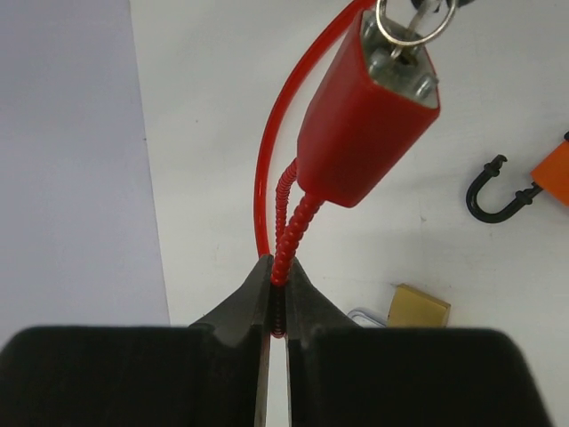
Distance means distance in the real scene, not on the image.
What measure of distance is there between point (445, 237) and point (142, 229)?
486mm

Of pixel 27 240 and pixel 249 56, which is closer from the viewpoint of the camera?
pixel 249 56

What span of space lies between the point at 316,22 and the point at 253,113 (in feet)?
0.378

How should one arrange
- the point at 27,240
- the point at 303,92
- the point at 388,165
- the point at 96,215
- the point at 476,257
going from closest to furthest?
1. the point at 388,165
2. the point at 476,257
3. the point at 303,92
4. the point at 27,240
5. the point at 96,215

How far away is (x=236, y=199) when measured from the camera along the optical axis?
0.424 metres

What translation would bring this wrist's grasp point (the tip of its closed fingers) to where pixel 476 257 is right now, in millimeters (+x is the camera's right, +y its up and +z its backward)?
(135, -9, -88)

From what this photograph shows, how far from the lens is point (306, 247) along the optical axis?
1.152 feet

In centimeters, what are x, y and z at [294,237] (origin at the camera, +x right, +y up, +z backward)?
(0.2, -0.6, -9.7)

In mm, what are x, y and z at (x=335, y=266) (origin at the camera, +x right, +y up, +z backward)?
(46, -46, -327)

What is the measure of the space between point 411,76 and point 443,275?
22.5 centimetres

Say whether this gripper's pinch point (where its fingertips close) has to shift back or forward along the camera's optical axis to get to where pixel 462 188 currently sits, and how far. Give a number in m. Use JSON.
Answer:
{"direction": "forward", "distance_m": 0.089}

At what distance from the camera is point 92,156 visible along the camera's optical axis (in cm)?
52.8

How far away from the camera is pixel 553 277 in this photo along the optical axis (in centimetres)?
20.8

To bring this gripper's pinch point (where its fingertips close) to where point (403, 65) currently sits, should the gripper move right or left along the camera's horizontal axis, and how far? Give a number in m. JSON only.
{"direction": "right", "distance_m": 0.025}

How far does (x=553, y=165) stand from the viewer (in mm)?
188

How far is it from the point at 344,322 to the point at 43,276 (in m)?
0.533

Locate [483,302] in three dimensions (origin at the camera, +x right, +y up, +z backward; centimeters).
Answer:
(13.6, -5.8, -23.7)

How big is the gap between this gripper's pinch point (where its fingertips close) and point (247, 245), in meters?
0.274

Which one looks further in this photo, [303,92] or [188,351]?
[303,92]

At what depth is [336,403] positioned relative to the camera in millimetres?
30

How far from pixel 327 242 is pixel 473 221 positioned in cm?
13.1

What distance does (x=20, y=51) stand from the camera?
0.470 metres

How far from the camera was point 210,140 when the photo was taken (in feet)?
1.477

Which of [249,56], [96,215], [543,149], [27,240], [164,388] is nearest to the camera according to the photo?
[164,388]

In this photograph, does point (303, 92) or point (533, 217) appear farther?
point (303, 92)

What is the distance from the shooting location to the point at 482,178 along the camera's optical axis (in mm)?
224

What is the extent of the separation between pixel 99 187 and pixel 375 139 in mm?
561
